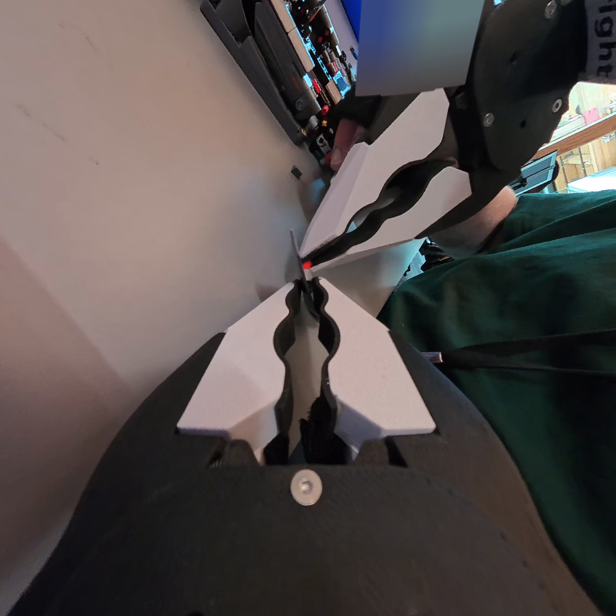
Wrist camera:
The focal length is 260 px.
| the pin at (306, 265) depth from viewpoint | 14.9 centimeters. |
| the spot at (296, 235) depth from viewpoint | 19.7 centimeters. |
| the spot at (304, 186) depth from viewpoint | 22.4 centimeters. |
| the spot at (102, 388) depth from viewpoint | 8.9 centimeters. |
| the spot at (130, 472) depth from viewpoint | 5.5 centimeters. |
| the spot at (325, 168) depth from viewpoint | 26.4 centimeters. |
